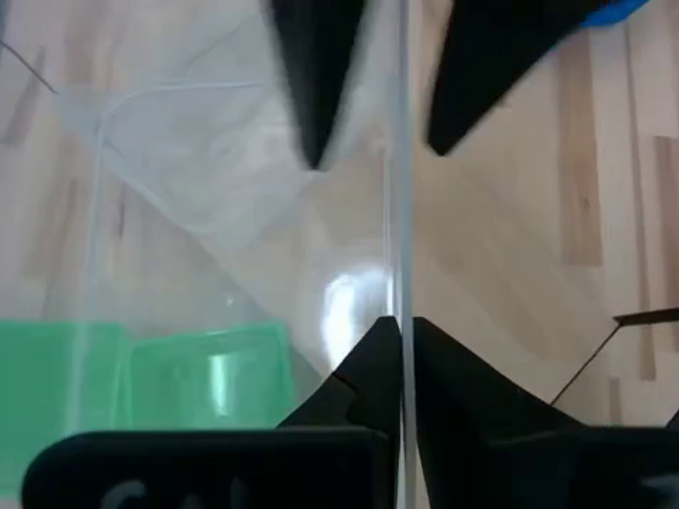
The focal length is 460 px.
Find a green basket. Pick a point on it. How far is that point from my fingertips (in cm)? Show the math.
Where the fingertips would meet: at (400, 339), depth ≈ 11.0 cm
Green basket: at (210, 382), depth ≈ 35.2 cm
Forward = object depth − fingertip depth = 35.2 − 11.0 = 24.2 cm
Right of the fingertips ≈ -12.4 cm
Down from the fingertips ≈ 7.6 cm
Total distance = √(forward² + right² + down²) = √(24.2² + (-12.4)² + 7.6²) = 28.2 cm
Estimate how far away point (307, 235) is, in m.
0.362
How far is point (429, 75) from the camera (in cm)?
44.7
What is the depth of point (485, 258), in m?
0.369
